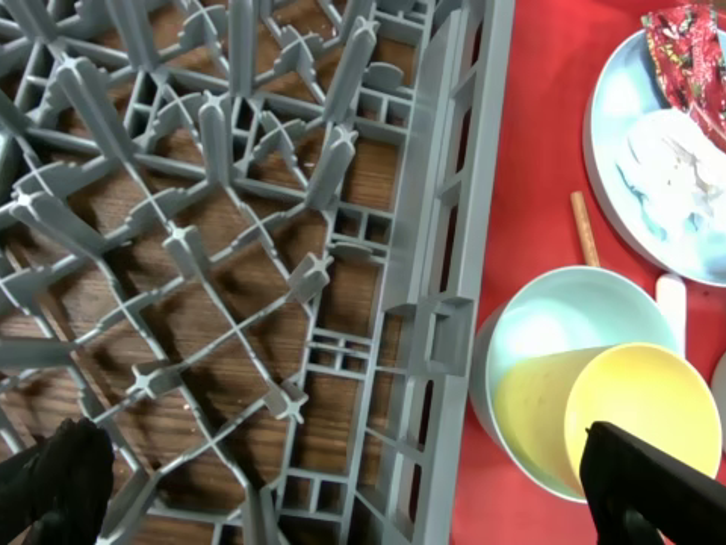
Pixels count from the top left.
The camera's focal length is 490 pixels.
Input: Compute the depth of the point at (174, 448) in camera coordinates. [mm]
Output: Around 246 millimeters.
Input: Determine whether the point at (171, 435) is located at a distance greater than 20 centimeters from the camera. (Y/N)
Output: Y.
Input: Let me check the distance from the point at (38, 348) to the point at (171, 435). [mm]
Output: Straight line: 81 millimeters.
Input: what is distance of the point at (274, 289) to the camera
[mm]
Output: I'd estimate 270 millimeters.
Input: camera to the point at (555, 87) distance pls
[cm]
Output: Close to 33.5 centimeters.
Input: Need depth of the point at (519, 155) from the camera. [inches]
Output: Looks like 12.6 inches.
